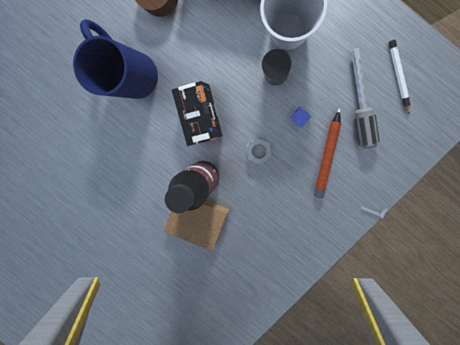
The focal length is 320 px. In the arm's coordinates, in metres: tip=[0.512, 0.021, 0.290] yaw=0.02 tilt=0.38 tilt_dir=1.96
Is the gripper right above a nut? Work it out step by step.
Nut: pixel (256, 158)
Where the gripper would land: (262, 153)
Error right in the image: about -0.009 m
Error up in the image: about -0.006 m
Image right, in the arm's axes = (cos(yaw), sin(yaw)) = (cos(0.02), sin(0.02)) = (1.000, 0.020)
Image up, in the arm's axes = (-sin(yaw), cos(yaw)) = (-0.020, 1.000)
Move = error right * image right + error up * image up = -0.009 * (1.000, 0.020) + (-0.006) * (-0.020, 1.000) = (-0.009, -0.006) m
New position = tip + move = (0.512, 0.021) + (-0.009, -0.006) = (0.503, 0.015) m
Distance to move = sqrt((-0.009)^2 + (-0.006)^2) = 0.011 m
Lined up (within 0.02 m)? 0.011 < 0.02, so yes
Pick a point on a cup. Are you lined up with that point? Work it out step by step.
Cup: pixel (292, 20)
Where the gripper would land: (262, 153)
Error right in the image: about 0.033 m
Error up in the image: about 0.173 m
Image right, in the arm's axes = (cos(yaw), sin(yaw)) = (cos(0.02), sin(0.02)) = (1.000, 0.020)
Image up, in the arm's axes = (-sin(yaw), cos(yaw)) = (-0.020, 1.000)
Move = error right * image right + error up * image up = 0.033 * (1.000, 0.020) + 0.173 * (-0.020, 1.000) = (0.030, 0.174) m
New position = tip + move = (0.512, 0.021) + (0.030, 0.174) = (0.542, 0.195) m
Distance to move = sqrt(0.030^2 + 0.174^2) = 0.177 m
Lined up (within 0.02 m)? 0.177 >= 0.02, so no
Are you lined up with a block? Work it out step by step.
Block: pixel (300, 117)
Where the gripper would land: (262, 153)
Error right in the image: about 0.048 m
Error up in the image: about 0.050 m
Image right, in the arm's axes = (cos(yaw), sin(yaw)) = (cos(0.02), sin(0.02)) = (1.000, 0.020)
Image up, in the arm's axes = (-sin(yaw), cos(yaw)) = (-0.020, 1.000)
Move = error right * image right + error up * image up = 0.048 * (1.000, 0.020) + 0.050 * (-0.020, 1.000) = (0.047, 0.051) m
New position = tip + move = (0.512, 0.021) + (0.047, 0.051) = (0.559, 0.072) m
Distance to move = sqrt(0.047^2 + 0.051^2) = 0.069 m
Lined up (within 0.02 m)? 0.069 >= 0.02, so no
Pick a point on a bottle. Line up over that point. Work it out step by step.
Bottle: pixel (192, 187)
Where the gripper would land: (262, 153)
Error right in the image: about -0.076 m
Error up in the image: about -0.026 m
Image right, in the arm's axes = (cos(yaw), sin(yaw)) = (cos(0.02), sin(0.02)) = (1.000, 0.020)
Image up, in the arm's axes = (-sin(yaw), cos(yaw)) = (-0.020, 1.000)
Move = error right * image right + error up * image up = -0.076 * (1.000, 0.020) + (-0.026) * (-0.020, 1.000) = (-0.075, -0.028) m
New position = tip + move = (0.512, 0.021) + (-0.075, -0.028) = (0.437, -0.007) m
Distance to move = sqrt((-0.075)^2 + (-0.028)^2) = 0.080 m
Already lined up (within 0.02 m)? 0.080 >= 0.02, so no
